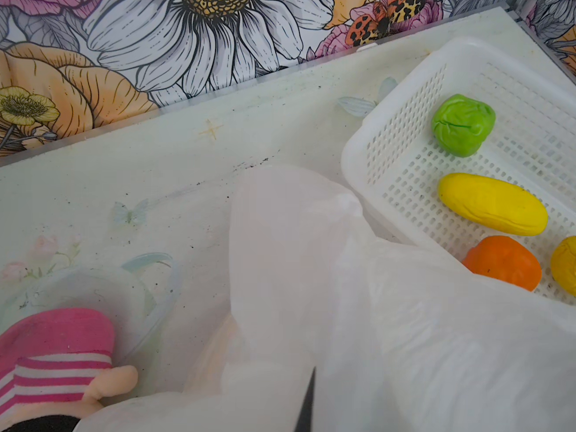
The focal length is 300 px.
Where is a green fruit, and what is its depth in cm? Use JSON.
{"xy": [462, 124], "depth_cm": 37.4}
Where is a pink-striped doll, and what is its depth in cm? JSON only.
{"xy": [48, 361], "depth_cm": 25.0}
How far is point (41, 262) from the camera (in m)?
0.342
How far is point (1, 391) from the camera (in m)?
0.237
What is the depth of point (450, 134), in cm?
38.6
